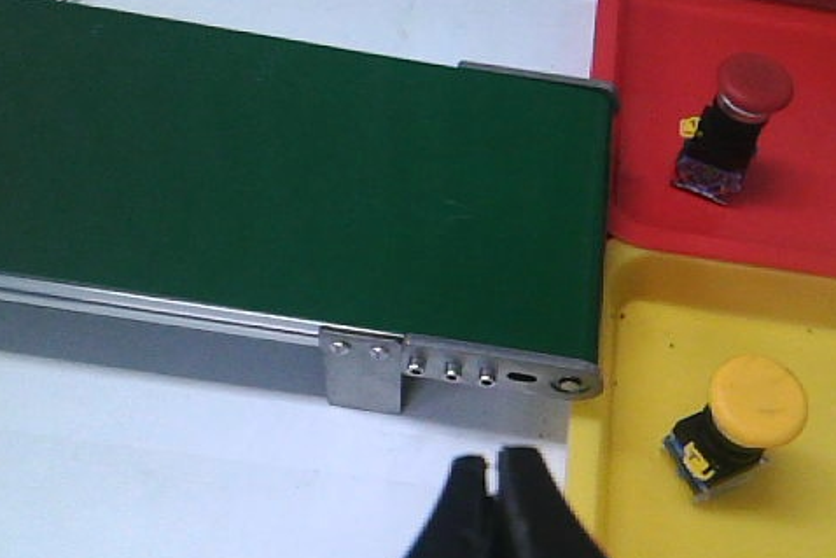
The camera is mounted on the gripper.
Depth-wise, of the red button seen at 758,84 and the yellow button seen at 758,401, the nearer is the yellow button.
The width of the red button seen at 758,84 is 36 millimeters.
The span of the yellow button seen at 758,401 from edge to edge is 36 millimeters.
